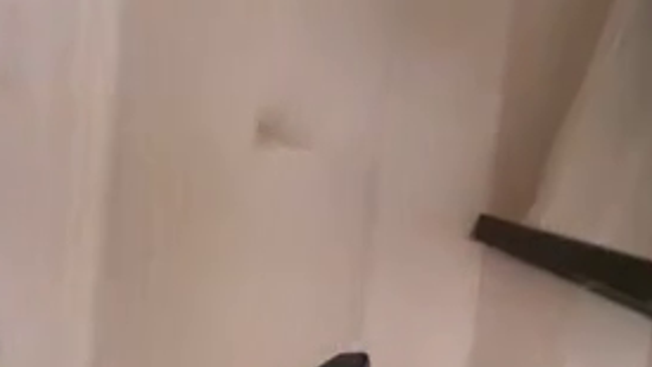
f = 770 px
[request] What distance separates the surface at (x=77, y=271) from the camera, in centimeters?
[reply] 27.6
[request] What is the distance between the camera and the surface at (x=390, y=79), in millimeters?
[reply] 300
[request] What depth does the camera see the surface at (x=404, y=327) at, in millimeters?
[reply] 306
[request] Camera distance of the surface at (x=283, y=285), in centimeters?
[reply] 29.4
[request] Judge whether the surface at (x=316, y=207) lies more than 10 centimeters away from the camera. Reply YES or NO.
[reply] YES
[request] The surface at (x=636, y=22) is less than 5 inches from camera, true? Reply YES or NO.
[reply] NO
